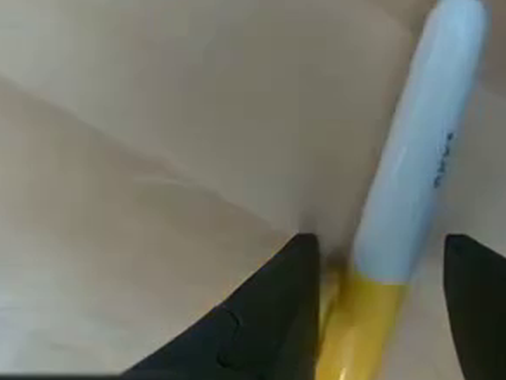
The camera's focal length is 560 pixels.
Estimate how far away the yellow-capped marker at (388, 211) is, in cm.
10.7
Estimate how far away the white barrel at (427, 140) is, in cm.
9.9
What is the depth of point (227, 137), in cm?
10.4
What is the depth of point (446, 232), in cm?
11.6
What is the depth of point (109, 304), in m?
0.11
